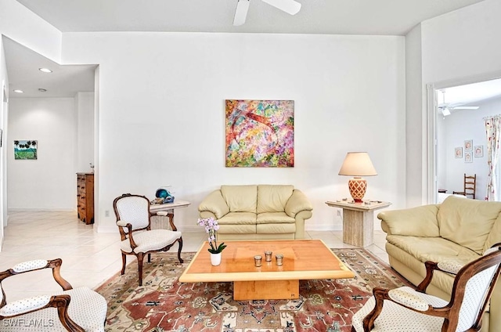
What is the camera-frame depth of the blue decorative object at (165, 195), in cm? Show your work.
Opposite edges: (155, 197), (174, 197)
Real size across the line of sight ≈ 31.4 cm
Apparent size = 174 − 155 = 19 px
Focal length ≈ 250 px
Distance = focal length × real size / apparent size = 250 × 31.4 / 19 = 413.2 cm
